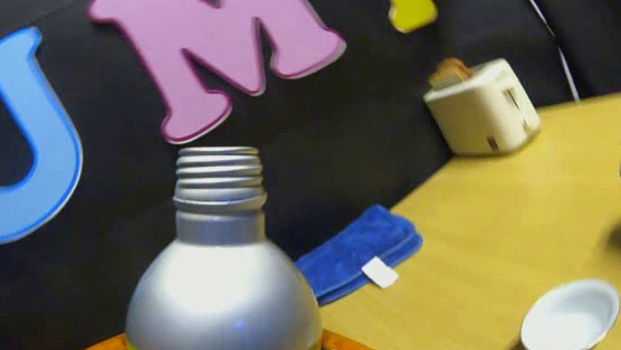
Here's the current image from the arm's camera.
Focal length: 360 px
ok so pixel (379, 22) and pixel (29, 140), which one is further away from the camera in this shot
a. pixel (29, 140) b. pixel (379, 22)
b. pixel (379, 22)
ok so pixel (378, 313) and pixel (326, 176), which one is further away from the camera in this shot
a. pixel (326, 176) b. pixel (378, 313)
a. pixel (326, 176)
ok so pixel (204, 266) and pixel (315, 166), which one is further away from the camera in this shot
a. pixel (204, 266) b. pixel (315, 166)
b. pixel (315, 166)
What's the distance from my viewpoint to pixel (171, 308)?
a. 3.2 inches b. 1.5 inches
a. 3.2 inches
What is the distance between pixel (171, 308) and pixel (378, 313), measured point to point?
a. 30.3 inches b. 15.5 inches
b. 15.5 inches
